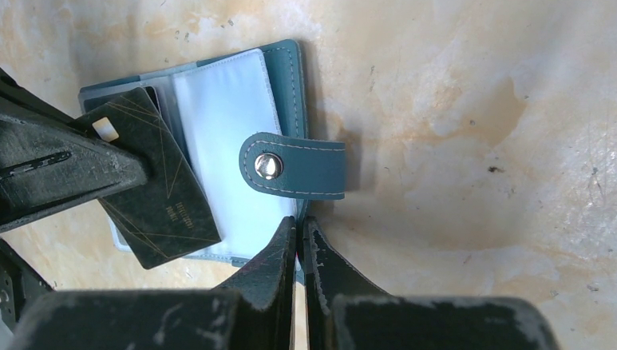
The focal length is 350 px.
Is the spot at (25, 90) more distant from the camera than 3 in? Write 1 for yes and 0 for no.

1

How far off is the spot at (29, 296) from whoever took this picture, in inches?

About 14 in

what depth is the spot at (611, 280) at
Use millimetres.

About 103 mm

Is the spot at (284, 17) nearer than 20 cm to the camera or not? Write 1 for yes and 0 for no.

1

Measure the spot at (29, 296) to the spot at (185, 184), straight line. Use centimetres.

About 31 cm

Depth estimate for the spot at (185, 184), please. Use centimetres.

About 17 cm

